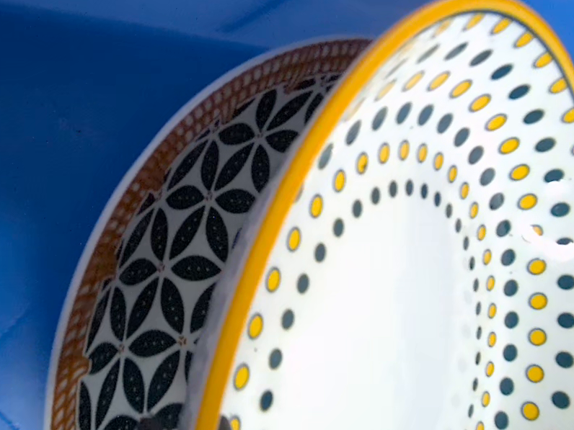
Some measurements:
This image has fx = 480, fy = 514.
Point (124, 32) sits 14.8cm from the camera.
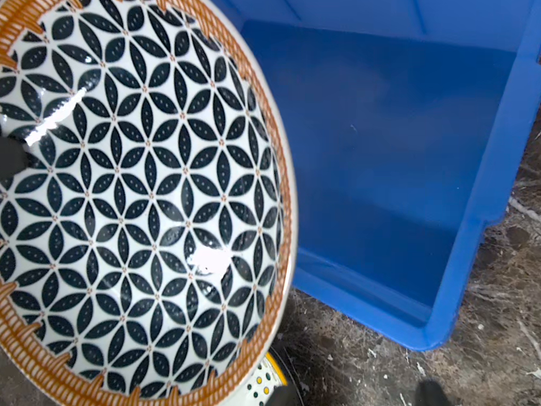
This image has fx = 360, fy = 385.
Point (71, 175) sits 24.1cm from the camera.
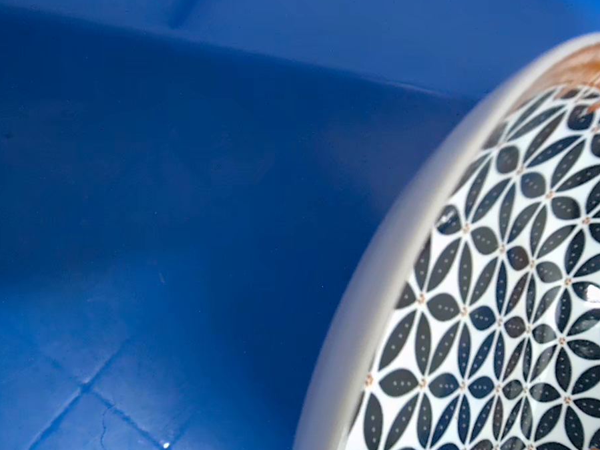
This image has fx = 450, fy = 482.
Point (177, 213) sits 15.4cm from the camera.
